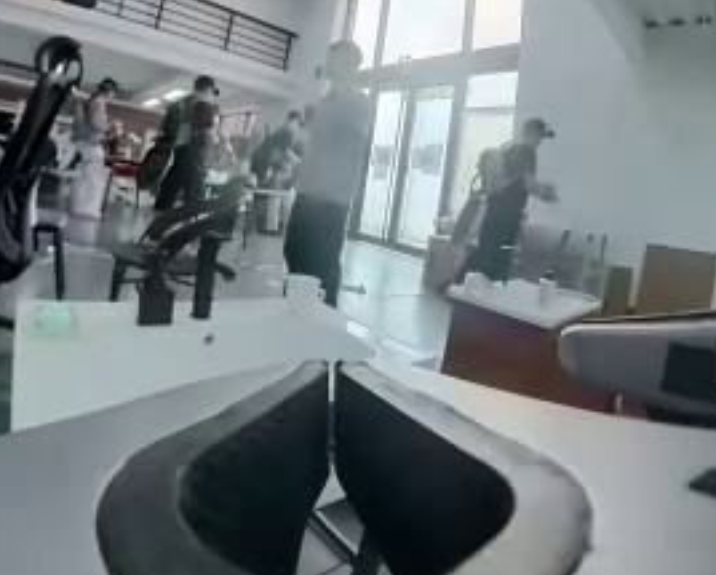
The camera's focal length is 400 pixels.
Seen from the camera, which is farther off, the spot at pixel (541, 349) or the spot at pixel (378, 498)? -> spot at pixel (541, 349)
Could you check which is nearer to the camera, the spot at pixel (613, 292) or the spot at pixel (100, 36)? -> spot at pixel (613, 292)
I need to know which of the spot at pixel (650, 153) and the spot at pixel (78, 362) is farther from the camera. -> spot at pixel (650, 153)
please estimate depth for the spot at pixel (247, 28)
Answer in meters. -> 5.67
